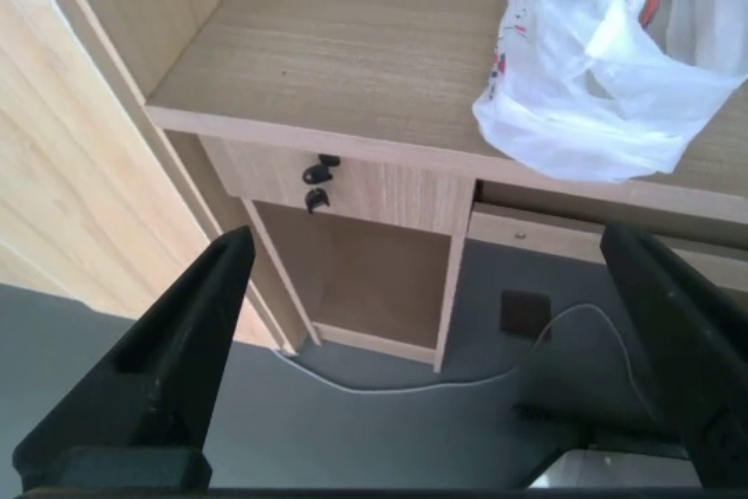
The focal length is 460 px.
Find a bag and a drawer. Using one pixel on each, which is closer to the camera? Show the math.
Bag: pixel (607, 90), depth ≈ 27.1 cm
Drawer: pixel (394, 194), depth ≈ 48.2 cm
Compare the depths: 27.1 < 48.2
Closer: bag
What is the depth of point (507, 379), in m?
1.002
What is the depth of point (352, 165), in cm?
45.7
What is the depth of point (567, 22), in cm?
26.0
